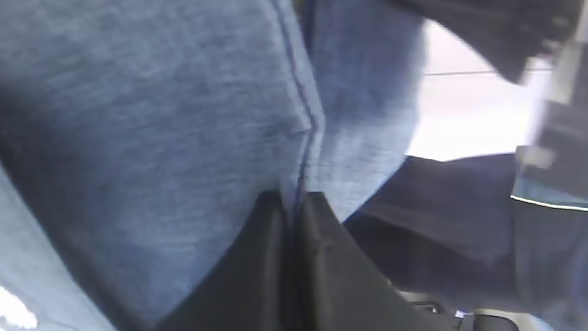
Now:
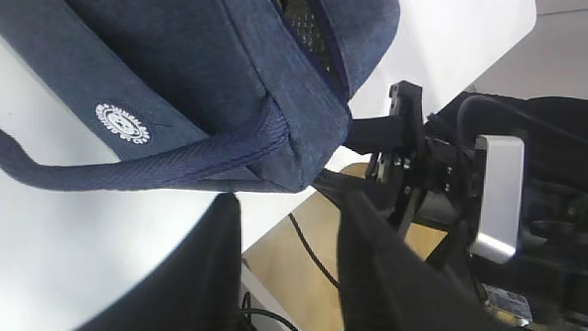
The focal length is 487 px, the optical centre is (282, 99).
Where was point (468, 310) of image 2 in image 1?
on the gripper
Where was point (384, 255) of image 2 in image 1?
on the gripper
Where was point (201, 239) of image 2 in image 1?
on the gripper
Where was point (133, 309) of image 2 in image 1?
on the gripper
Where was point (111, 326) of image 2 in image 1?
on the gripper
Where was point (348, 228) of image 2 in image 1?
on the gripper
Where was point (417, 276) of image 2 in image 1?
on the gripper
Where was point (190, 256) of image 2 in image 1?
on the gripper
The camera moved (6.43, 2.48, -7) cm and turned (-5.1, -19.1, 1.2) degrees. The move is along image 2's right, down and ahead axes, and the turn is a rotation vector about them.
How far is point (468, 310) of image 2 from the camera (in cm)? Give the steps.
In image 1: it moves with the camera, so can't triangulate
Depth ≈ 7.1 cm
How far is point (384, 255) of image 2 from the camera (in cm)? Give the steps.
In image 1: it moves with the camera, so can't triangulate
Depth ≈ 8.7 cm
